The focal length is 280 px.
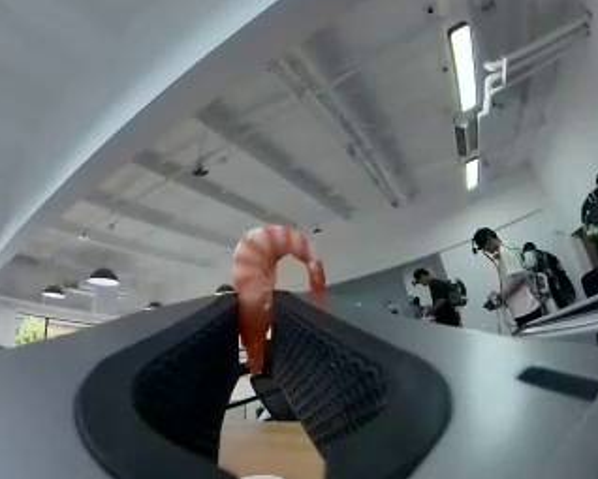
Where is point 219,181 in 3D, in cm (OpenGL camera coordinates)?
(-131.3, 93.2, -448.1)

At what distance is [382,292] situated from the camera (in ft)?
19.924

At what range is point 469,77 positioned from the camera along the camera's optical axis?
7.130 ft

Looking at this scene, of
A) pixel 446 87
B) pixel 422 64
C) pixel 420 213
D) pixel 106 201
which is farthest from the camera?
pixel 420 213

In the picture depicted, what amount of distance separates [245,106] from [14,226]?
3.000 m

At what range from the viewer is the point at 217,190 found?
466.2cm

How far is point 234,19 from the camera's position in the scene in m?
0.849

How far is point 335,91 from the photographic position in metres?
2.726

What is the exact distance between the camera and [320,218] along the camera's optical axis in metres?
6.654

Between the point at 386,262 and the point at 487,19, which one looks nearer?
the point at 487,19

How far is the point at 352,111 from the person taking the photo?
3164mm

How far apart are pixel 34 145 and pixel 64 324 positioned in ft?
15.926

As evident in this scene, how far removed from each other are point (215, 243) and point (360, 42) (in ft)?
17.254

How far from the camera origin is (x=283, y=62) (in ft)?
7.169

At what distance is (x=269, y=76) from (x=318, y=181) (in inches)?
99.97

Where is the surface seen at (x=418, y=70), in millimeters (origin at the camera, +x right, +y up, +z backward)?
(1408, 1792, -2720)

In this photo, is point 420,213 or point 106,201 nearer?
point 106,201
